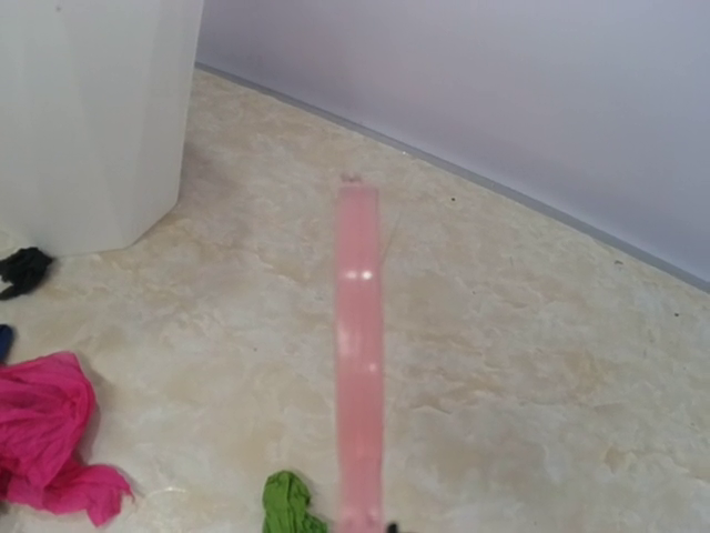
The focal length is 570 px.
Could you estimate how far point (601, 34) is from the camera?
0.453m

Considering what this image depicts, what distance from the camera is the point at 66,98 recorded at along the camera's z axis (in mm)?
293

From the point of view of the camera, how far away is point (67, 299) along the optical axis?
375 mm

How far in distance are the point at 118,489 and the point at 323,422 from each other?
0.130 meters

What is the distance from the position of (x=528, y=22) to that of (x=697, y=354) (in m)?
0.333

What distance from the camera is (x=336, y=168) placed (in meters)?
0.532

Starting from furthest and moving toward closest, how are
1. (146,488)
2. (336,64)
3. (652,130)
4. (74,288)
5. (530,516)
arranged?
(336,64) → (652,130) → (74,288) → (530,516) → (146,488)

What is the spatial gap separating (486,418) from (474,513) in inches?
2.77

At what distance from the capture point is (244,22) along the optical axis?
1.955ft

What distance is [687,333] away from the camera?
467 millimetres

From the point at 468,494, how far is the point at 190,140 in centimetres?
39.5

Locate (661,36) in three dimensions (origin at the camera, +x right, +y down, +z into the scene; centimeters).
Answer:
(26.9, -19.9, 43.1)

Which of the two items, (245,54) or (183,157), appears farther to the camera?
(245,54)

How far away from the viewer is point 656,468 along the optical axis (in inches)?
14.43

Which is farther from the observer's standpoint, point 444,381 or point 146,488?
point 444,381

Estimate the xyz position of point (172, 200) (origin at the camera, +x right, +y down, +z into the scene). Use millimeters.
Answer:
(-143, -54, 445)

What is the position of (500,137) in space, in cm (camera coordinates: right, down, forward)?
(15.4, -13.2, 55.7)

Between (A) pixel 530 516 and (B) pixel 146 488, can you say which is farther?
(A) pixel 530 516

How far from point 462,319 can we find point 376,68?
28.7 centimetres

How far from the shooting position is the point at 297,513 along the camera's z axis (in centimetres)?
29.1

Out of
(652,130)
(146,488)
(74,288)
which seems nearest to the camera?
(146,488)

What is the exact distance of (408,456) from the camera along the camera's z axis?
1.127ft

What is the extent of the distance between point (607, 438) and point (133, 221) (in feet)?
1.252
